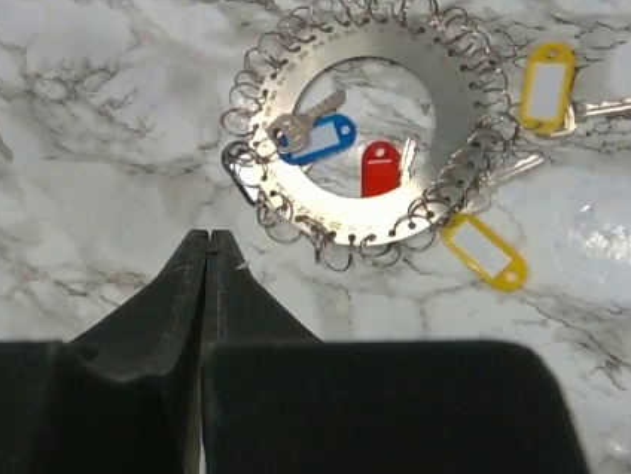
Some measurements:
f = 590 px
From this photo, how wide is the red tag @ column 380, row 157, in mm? 21 mm, roughly.
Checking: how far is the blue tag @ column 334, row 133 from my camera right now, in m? It's 0.353 m away.
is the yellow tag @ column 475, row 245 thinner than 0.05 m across yes
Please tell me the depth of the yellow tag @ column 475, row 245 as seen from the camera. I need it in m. Somewhere near 0.314 m.
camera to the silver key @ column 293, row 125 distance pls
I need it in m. I'd say 0.363 m.
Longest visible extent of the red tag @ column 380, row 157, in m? It's 0.030 m long.
